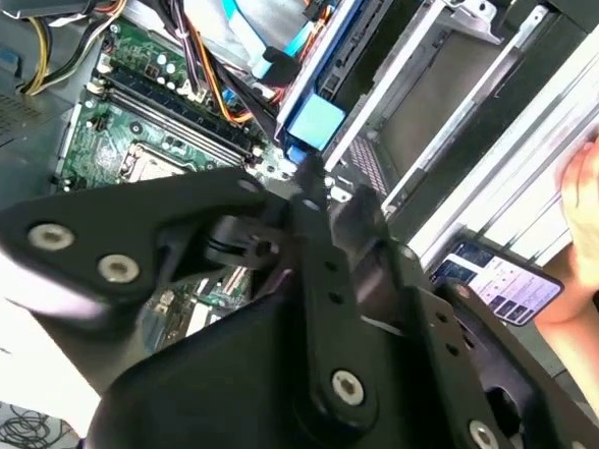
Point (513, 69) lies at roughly 196 mm from the camera.
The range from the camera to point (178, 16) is 272 mm.
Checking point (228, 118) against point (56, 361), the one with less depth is point (56, 361).
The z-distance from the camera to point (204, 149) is 375 mm.
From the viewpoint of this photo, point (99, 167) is 398 mm away.
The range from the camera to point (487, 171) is 414 mm.
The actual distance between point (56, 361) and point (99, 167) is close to 377 mm.
